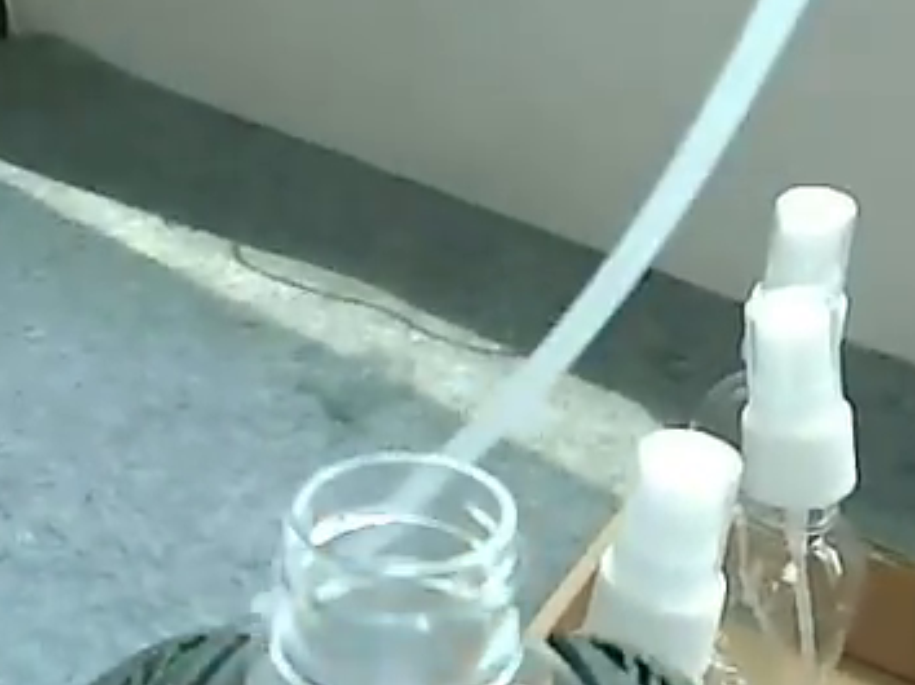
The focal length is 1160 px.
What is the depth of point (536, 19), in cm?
51.3
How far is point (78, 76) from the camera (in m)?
0.68
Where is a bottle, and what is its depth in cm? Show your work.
Pixel: (660, 582)
Edge pixels: (617, 537), (722, 563)
Apparent span = √((722 - 617)² + (563 - 537)²) = 108 px
Actual span ≈ 1.8 cm
Depth = focal length · actual span / apparent span = 1160 · 1.8 / 108 = 19.3 cm
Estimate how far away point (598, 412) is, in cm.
44.3
